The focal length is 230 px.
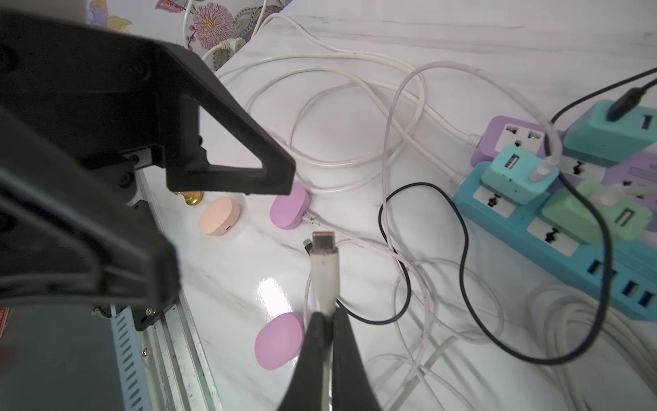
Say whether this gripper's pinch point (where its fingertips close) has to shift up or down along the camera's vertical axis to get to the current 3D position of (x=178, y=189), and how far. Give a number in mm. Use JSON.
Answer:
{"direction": "up", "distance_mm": 54}

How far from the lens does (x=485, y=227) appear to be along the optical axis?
238 millimetres

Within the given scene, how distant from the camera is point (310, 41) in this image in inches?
16.73

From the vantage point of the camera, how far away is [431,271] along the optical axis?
243 mm

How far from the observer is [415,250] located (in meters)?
0.254

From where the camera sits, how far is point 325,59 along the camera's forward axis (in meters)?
0.398

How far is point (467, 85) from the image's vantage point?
302 millimetres

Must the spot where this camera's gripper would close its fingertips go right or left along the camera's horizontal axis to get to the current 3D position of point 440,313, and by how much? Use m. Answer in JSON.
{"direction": "right", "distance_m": 0.119}

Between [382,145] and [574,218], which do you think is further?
[382,145]

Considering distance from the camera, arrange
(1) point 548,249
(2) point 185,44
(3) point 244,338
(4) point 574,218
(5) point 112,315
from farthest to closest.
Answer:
1. (2) point 185,44
2. (5) point 112,315
3. (3) point 244,338
4. (1) point 548,249
5. (4) point 574,218

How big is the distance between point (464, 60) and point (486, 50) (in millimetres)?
29

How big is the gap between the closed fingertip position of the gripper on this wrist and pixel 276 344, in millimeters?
184

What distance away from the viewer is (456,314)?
0.734 feet

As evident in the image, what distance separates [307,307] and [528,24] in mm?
446

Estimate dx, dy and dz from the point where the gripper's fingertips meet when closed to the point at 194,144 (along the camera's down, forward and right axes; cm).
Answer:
(-7.5, 2.0, -6.4)

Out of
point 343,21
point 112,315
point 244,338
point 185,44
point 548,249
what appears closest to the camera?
point 548,249

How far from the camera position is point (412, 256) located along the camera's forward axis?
0.253 m

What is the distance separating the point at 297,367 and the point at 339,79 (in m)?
0.379

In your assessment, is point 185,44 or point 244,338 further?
point 185,44

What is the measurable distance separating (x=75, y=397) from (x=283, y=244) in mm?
363

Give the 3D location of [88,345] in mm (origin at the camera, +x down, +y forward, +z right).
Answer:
(210, 348, -352)

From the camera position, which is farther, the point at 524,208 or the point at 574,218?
the point at 524,208

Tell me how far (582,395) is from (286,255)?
0.286 metres

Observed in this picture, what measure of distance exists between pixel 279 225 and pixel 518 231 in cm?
24.6

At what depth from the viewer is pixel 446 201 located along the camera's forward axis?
26.2 centimetres

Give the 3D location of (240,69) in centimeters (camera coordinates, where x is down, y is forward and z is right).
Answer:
(-23.7, 45.6, -16.0)

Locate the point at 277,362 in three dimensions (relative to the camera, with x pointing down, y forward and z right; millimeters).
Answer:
(160, 238, -46)
